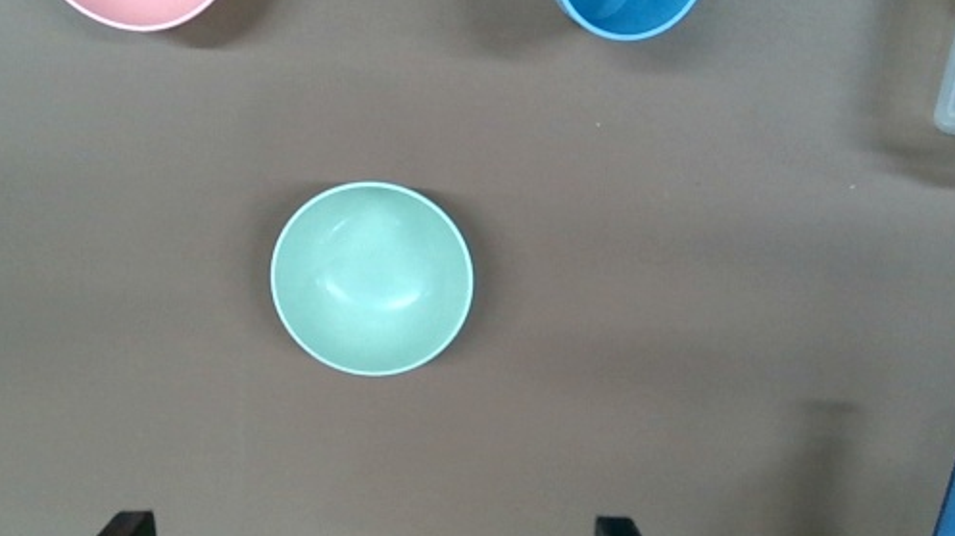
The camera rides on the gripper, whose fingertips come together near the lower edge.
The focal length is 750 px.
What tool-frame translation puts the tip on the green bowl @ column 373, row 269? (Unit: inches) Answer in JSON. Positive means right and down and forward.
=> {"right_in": -1, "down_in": 0, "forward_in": 15}
